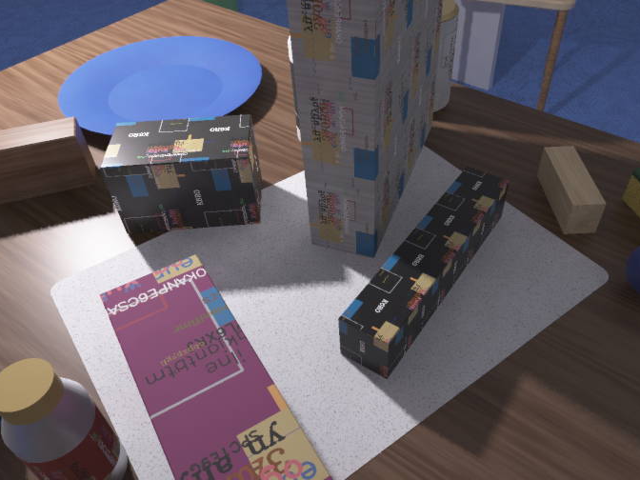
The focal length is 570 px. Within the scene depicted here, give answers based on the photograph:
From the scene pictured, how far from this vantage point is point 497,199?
45.6cm

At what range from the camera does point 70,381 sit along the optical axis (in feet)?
1.04

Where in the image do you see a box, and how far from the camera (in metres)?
(184,173), 0.466 metres

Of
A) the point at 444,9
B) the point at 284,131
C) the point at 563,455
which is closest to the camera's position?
the point at 563,455

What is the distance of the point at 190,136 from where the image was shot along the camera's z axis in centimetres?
48.3

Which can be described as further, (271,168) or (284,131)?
(284,131)

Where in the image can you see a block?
(29,161)

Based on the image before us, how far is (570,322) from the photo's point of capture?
1.345ft

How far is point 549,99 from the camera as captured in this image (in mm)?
2197

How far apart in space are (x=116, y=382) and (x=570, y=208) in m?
0.38

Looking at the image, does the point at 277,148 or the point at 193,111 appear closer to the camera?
the point at 277,148

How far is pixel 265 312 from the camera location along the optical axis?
1.432ft

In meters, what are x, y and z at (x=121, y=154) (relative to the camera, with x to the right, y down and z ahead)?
(-0.160, -0.069, 0.470)

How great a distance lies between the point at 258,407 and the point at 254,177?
0.24m

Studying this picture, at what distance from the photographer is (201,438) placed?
297 millimetres

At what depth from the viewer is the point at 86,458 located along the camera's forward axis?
1.038 ft

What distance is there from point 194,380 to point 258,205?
215mm

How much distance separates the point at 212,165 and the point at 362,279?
151 mm

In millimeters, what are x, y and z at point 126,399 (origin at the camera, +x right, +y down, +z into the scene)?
(-130, 107, 392)
